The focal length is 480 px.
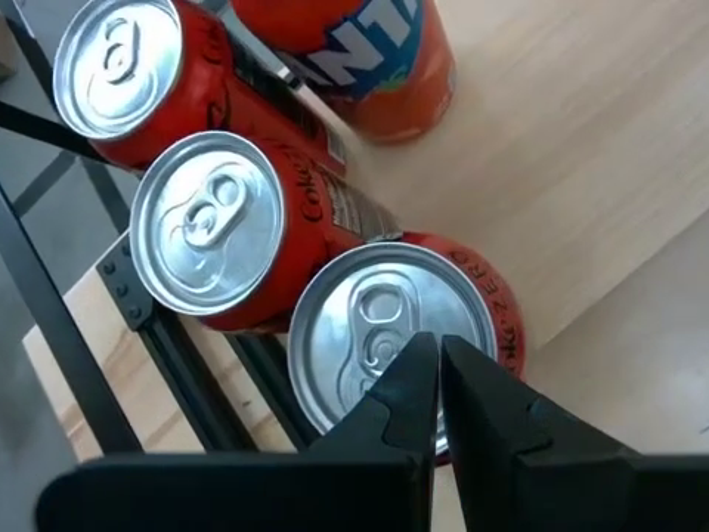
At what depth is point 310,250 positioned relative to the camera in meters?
0.140

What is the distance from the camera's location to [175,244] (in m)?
0.146

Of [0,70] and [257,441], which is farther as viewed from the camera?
[0,70]

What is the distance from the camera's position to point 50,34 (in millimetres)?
1745

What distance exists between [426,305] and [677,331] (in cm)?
18.7

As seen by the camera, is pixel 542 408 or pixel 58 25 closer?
pixel 542 408

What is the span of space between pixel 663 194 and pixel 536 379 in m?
0.114

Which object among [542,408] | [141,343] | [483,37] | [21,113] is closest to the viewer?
[542,408]

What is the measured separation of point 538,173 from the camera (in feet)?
0.734

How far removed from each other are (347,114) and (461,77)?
0.070 metres

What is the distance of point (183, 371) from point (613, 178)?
278 mm

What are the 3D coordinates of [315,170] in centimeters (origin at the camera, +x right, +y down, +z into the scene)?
(-1.2, -3.0, 15.2)

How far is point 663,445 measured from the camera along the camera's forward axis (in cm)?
22.8

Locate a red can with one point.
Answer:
[398, 333]

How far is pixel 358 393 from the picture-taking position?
116 millimetres

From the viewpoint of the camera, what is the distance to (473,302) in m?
0.117

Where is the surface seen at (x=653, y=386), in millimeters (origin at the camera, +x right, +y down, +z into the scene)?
(154, 62, 232)

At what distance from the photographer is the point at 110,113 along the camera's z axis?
0.160 metres
